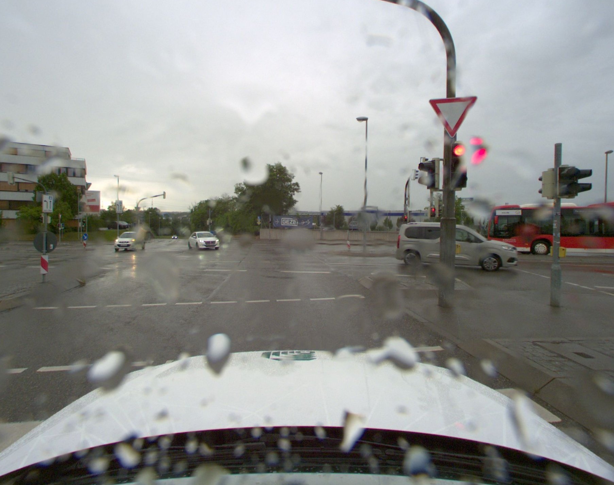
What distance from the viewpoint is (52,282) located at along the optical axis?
8.46 meters

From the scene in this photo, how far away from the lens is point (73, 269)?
9.00 m

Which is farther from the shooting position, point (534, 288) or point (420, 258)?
point (420, 258)

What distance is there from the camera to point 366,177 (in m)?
19.9

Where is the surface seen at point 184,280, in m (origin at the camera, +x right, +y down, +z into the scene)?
(-3.69, 1.13, 9.73)

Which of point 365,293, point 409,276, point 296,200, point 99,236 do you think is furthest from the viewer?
point 99,236

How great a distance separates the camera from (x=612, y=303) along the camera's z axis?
7406 mm

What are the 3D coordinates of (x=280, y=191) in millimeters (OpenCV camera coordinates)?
(-4062, -7396, 47817)

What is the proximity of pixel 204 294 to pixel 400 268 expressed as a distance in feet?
25.6

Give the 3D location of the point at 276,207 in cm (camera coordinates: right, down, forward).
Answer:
(-456, -512, 4772)

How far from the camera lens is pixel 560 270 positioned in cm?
318

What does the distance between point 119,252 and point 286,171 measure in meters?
28.3

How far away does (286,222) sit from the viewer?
43.7 m

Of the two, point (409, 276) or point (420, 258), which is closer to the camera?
point (409, 276)

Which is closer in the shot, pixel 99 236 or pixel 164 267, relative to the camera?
pixel 164 267

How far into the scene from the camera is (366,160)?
65.4 ft

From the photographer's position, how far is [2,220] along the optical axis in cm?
5276

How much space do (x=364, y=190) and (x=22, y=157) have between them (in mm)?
63767

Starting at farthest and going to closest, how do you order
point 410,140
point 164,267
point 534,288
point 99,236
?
point 99,236 > point 164,267 > point 534,288 > point 410,140

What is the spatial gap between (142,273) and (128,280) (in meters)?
2.16

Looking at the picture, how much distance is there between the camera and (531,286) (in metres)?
9.31

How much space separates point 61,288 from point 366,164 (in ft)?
53.7

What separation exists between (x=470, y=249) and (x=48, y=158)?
69391mm
